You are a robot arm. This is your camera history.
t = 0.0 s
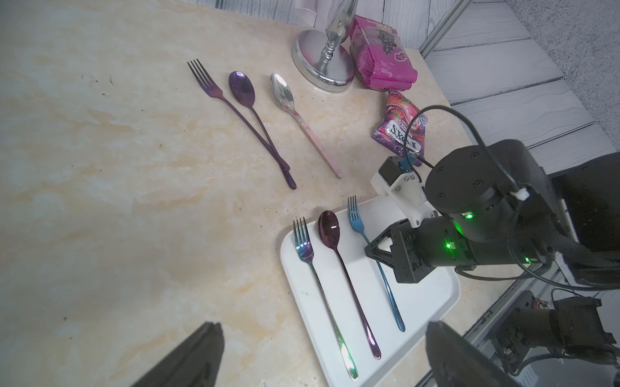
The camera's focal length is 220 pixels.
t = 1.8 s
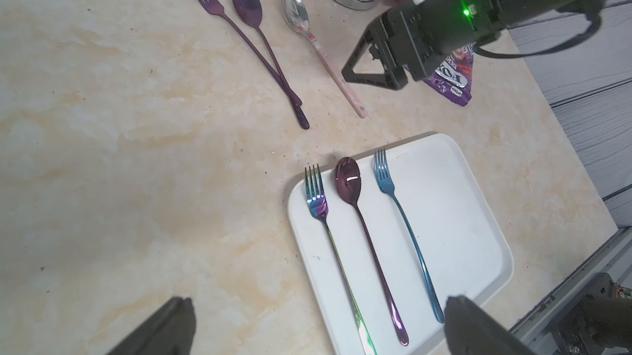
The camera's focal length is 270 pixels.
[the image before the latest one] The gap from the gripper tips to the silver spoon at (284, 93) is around 363 millimetres.
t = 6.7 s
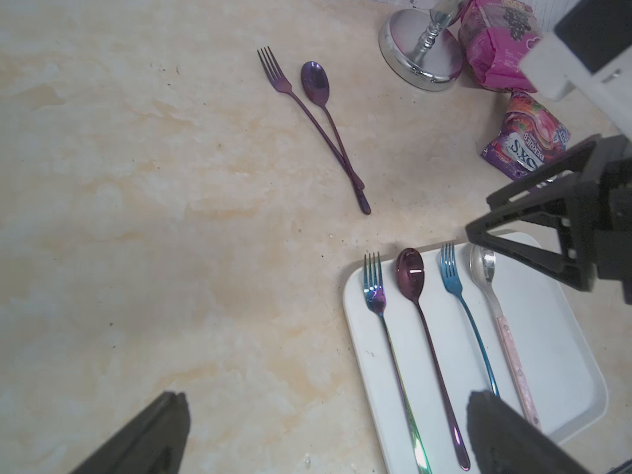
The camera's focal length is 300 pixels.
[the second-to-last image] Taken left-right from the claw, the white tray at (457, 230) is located 211 millimetres right.
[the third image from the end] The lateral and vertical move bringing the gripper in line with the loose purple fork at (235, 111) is 122 millimetres left and 51 millimetres up.
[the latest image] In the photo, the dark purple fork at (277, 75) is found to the left of the gripper.
